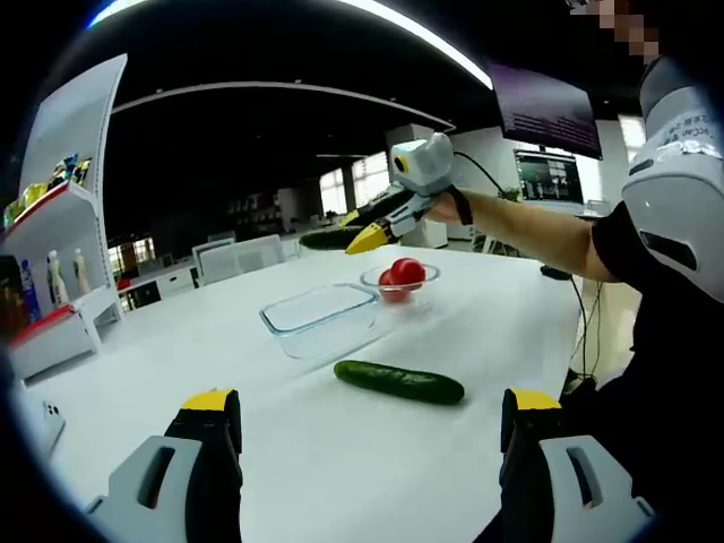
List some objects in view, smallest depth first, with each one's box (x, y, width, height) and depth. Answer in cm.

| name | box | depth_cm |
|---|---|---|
| clear glass container | [260, 284, 119, 75] | 35.5 |
| red tomato | [390, 258, 35, 27] | 43.1 |
| red tomato | [379, 269, 32, 34] | 51.6 |
| clear glass bowl | [360, 264, 81, 46] | 53.6 |
| black monitor | [515, 150, 69, 55] | 71.8 |
| white chair | [200, 235, 85, 50] | 102.0 |
| white chair | [282, 239, 19, 21] | 253.7 |
| white chair | [402, 219, 46, 29] | 414.3 |

